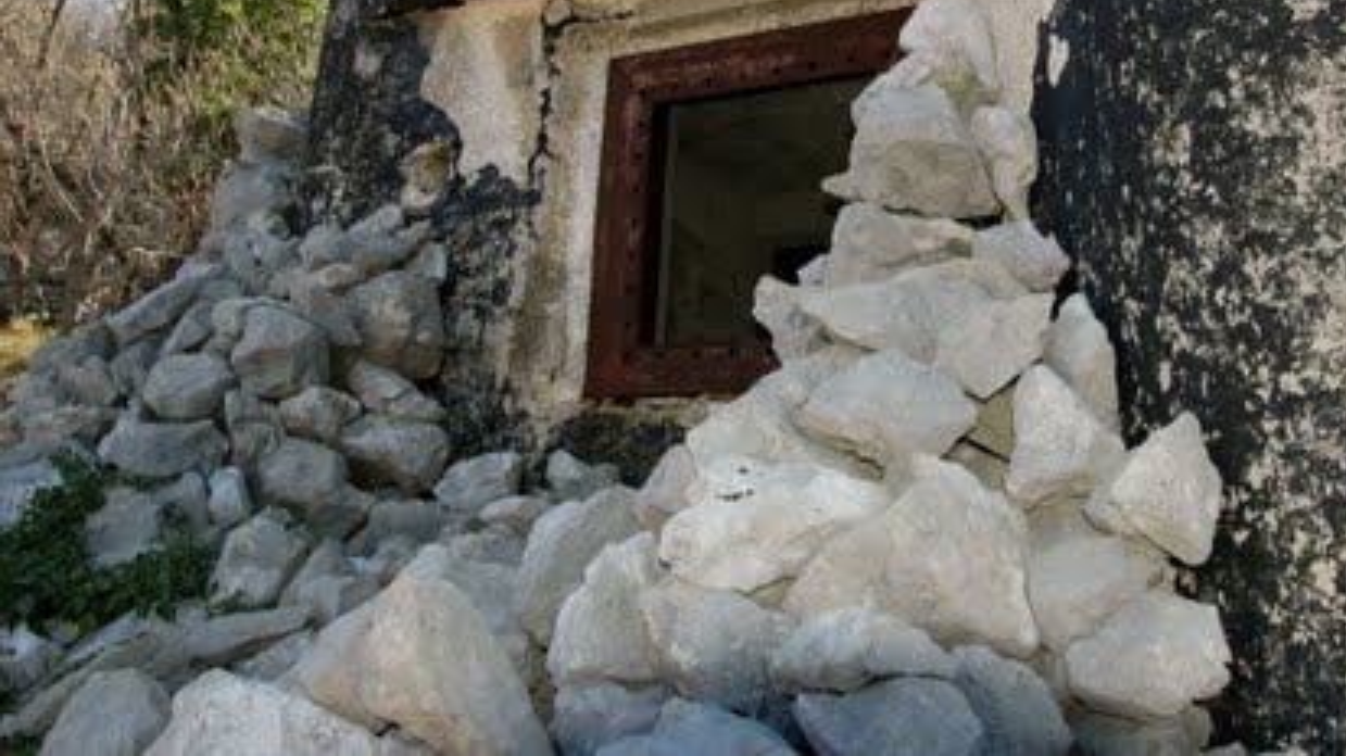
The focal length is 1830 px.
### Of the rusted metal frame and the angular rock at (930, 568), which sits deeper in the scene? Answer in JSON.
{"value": "rusted metal frame"}

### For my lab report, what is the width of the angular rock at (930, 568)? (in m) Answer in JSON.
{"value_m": 0.25}

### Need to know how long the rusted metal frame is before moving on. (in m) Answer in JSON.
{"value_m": 0.83}

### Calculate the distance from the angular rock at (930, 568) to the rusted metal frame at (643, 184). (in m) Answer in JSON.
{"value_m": 1.84}

